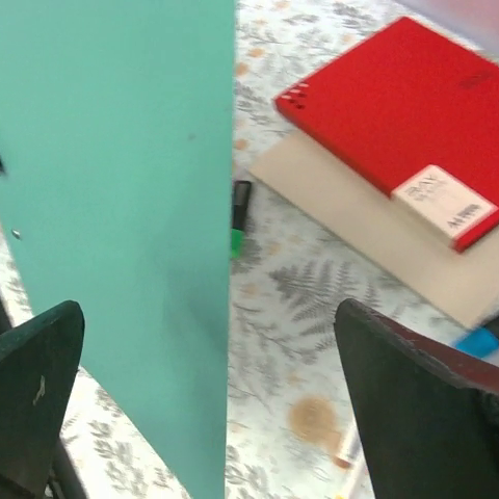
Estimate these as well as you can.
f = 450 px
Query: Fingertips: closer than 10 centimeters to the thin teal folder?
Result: yep
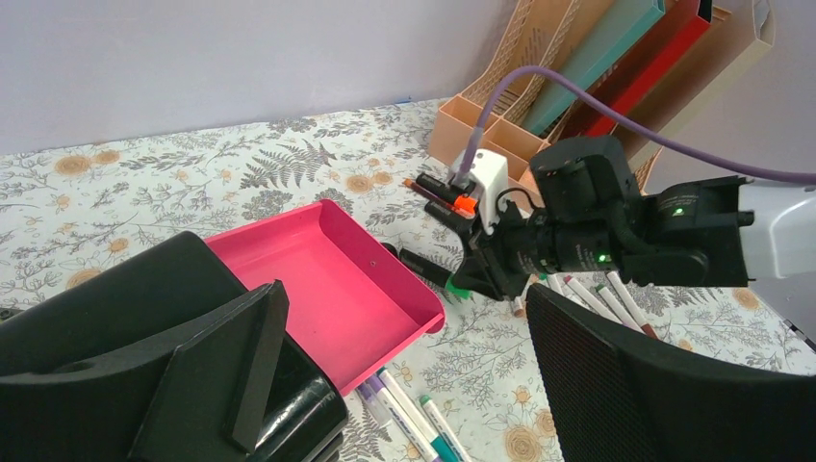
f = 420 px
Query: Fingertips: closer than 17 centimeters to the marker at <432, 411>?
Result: nope
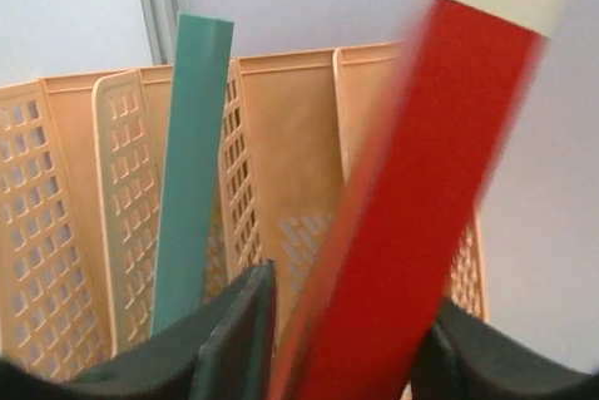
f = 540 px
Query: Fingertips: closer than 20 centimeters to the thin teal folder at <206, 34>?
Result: yep
